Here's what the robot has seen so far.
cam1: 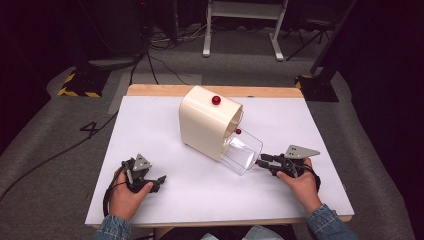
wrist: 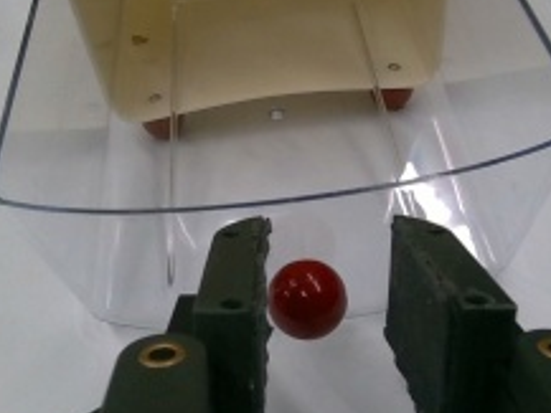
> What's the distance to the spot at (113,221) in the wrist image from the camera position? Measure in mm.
126 millimetres
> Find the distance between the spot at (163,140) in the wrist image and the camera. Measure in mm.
227 millimetres
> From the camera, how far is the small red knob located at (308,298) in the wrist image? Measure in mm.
102 millimetres
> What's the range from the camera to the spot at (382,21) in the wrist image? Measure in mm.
243 millimetres
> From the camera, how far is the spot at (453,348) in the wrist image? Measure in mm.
73 millimetres
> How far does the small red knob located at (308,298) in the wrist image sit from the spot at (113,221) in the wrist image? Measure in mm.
51 millimetres
